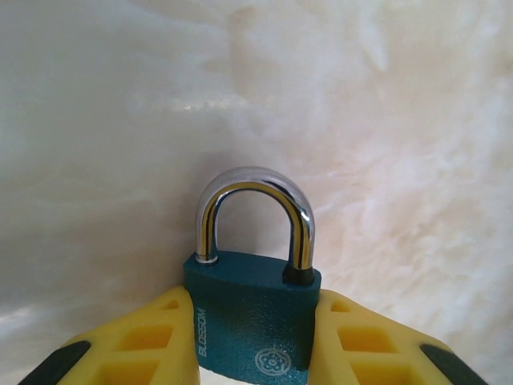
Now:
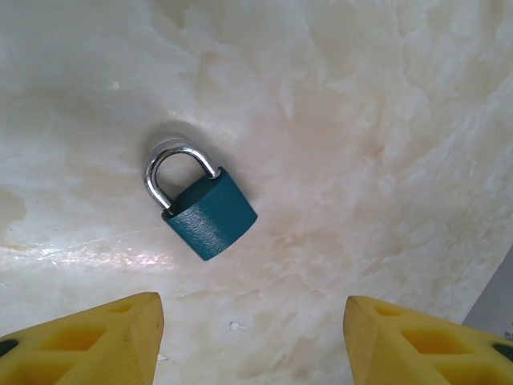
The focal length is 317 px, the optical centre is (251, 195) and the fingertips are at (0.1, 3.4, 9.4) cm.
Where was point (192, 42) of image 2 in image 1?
[208, 5]
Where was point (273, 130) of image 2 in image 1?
[364, 95]
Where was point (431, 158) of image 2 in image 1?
out of view
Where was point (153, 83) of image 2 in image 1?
[170, 99]
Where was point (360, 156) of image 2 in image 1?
[488, 80]
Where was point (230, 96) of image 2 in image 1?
[289, 70]
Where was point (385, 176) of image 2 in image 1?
out of view
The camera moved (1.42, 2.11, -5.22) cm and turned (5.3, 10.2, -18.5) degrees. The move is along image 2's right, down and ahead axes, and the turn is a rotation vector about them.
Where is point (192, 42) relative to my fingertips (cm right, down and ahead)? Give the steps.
Match in image 1: (208, 5)
Lens distortion: small
Corrected for the turn = (208, 5) rotated by (-5.3, -10.2, 18.5) degrees = (211, 26)
Shift in x = 211 - 192 = 19 px
Pixels from centre = 211 - 251 = -40 px
Depth = (focal length * move right - pixels from centre * move ahead) / shift = (317 * 1.42 - (-40) * (-5.22)) / 19 = (450.14 - 208.8) / 19 = 241.34 / 19 = 12.7 cm
Right of the camera = (x - centre x) * depth / focal length = (192 - 251) * 12.7 / 317 = -2.4 cm
Down from the camera = (y - centre y) * depth / focal length = (42 - 195) * 12.7 / 317 = -6.1 cm
From the fingertips = (right, down, depth) - fingertips = (-2.4, -6.1, 12.7) - (0.1, 3.4, 9.4) = (-2.5, -9.5, 3.3) cm
Between the fingers? no
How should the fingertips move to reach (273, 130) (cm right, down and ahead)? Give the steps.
Match in image 1: (364, 95)
Lens distortion: small
Corrected for the turn = (364, 95) rotated by (-5.3, -10.2, 18.5) degrees = (322, 159)
Shift in x = 322 - 273 = 49 px
Pixels from centre = 322 - 251 = 71 px
Depth = (focal length * move right - pixels from centre * move ahead) / shift = (317 * 1.42 - 71 * (-5.22)) / 49 = (450.14 - (-370.62)) / 49 = 820.76 / 49 = 16.8 cm
Right of the camera = (x - centre x) * depth / focal length = (273 - 251) * 16.8 / 317 = 1.2 cm
Down from the camera = (y - centre y) * depth / focal length = (130 - 195) * 16.8 / 317 = -3.4 cm
From the fingertips = (right, down, depth) - fingertips = (1.2, -3.4, 16.8) - (0.1, 3.4, 9.4) = (1.1, -6.8, 7.4) cm
Between the fingers? no
